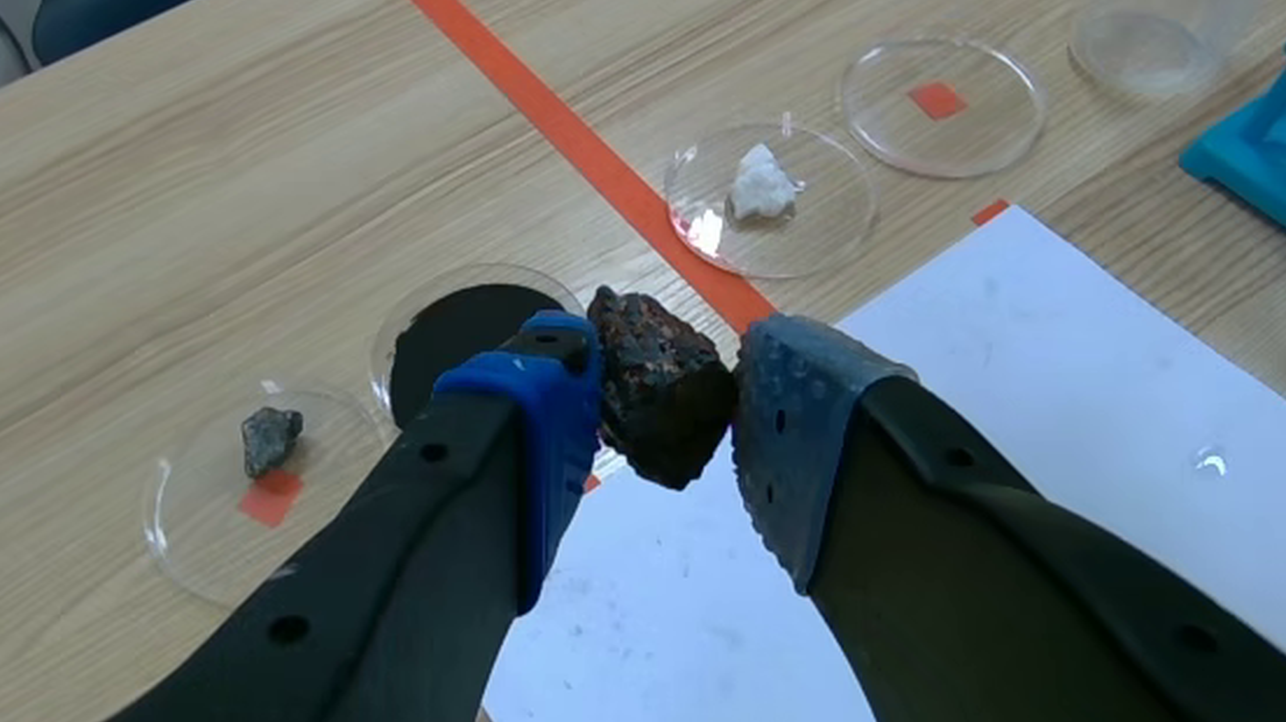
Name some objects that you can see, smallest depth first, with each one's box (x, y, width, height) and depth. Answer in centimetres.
1. clear petri dish: [144, 380, 238, 226]; 33.5 cm
2. black disc: [389, 284, 172, 145]; 37.4 cm
3. clear petri dish: [370, 263, 212, 166]; 37.7 cm
4. clear petri dish: [664, 114, 212, 163]; 39.3 cm
5. clear petri dish: [841, 37, 205, 142]; 42.3 cm

